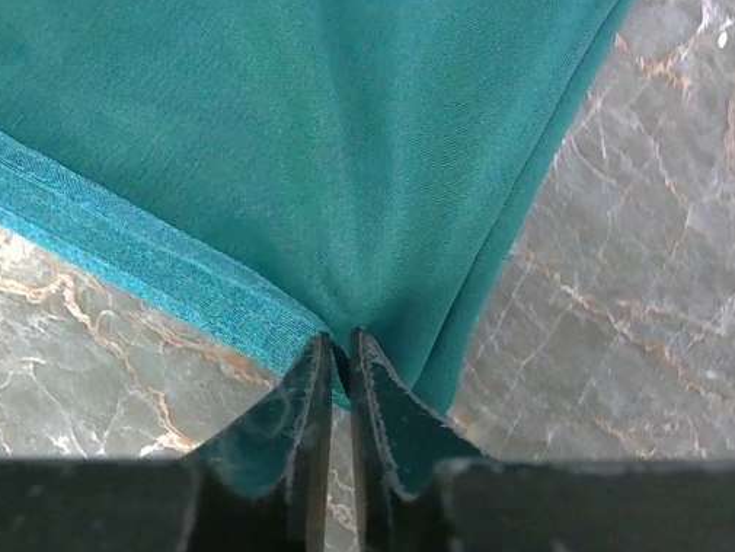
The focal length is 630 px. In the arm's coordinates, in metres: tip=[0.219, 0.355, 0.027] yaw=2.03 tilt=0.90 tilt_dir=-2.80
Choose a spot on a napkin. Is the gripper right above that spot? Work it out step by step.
Napkin: at (243, 101)
Going straight down, the gripper lands at: (331, 341)
Gap right in the image ≈ -0.023 m
Gap up in the image ≈ 0.062 m
Image right, in the arm's axes = (cos(yaw), sin(yaw)) = (cos(2.03), sin(2.03)) = (-0.443, 0.896)
Image up, in the arm's axes = (-sin(yaw), cos(yaw)) = (-0.896, -0.443)
Move = gap right × image right + gap up × image up = -0.023 × (-0.443, 0.896) + 0.062 × (-0.896, -0.443) = (-0.045, -0.048) m
Goal = tip + move = (0.219, 0.355) + (-0.045, -0.048) = (0.174, 0.307) m
Length of the move = √((-0.045)² + (-0.048)²) = 0.066 m
Lined up (within 0.02 m)? 0.066 ≥ 0.02, so no
